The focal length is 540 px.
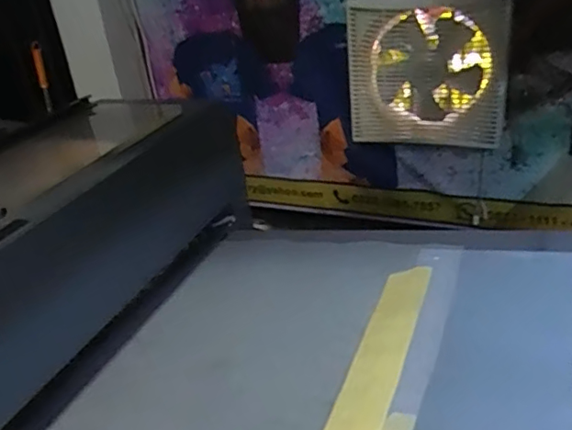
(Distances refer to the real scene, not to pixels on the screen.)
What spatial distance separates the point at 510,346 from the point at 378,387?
12.3 centimetres

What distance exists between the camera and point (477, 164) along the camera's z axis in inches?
53.45

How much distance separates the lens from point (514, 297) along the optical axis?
0.557 m

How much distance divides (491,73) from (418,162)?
0.913 ft

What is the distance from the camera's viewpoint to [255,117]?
5.155ft

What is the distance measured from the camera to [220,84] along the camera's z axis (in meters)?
1.556

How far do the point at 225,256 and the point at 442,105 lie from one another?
2.683 ft

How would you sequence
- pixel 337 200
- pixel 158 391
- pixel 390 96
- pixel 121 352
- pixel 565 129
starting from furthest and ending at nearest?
pixel 337 200 → pixel 390 96 → pixel 565 129 → pixel 121 352 → pixel 158 391

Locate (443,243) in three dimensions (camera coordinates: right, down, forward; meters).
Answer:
(0.193, 0.035, 0.673)

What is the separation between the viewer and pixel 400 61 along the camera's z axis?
1352mm

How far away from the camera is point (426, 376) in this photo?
0.492 meters

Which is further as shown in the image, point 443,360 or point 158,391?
point 158,391

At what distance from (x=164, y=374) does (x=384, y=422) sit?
243 mm

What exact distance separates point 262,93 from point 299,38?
199mm

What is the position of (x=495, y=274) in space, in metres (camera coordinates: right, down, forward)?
(0.227, 0.064, 0.599)

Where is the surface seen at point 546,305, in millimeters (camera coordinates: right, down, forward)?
(251, 87, 534)

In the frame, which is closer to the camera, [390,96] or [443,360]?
[443,360]

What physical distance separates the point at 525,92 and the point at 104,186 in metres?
1.008

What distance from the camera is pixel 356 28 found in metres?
1.312

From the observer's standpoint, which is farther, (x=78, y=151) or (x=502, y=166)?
(x=502, y=166)

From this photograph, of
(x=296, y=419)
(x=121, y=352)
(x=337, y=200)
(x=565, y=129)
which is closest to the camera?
(x=296, y=419)

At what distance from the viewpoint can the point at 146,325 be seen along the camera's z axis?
671mm

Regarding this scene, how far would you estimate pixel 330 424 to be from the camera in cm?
47.1
